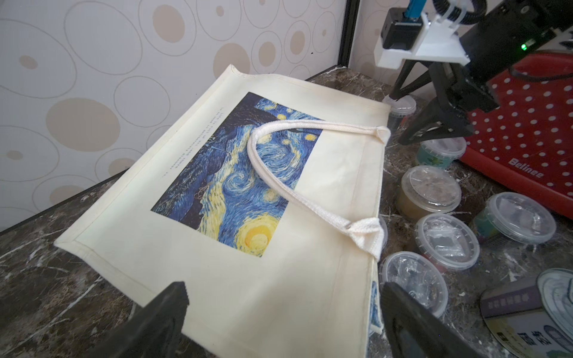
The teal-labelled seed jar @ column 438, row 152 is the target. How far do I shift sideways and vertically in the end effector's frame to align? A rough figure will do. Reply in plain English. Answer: In the tool frame, pointing the fingers straight at the teal-labelled seed jar @ column 438, row 152 calls for a shift of 0.27 m to the right and 0.03 m down.
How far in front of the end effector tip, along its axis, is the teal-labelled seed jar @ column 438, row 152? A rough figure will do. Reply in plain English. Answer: Roughly 0.27 m ahead of the tips.
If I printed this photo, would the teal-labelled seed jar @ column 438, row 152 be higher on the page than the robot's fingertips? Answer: Yes.
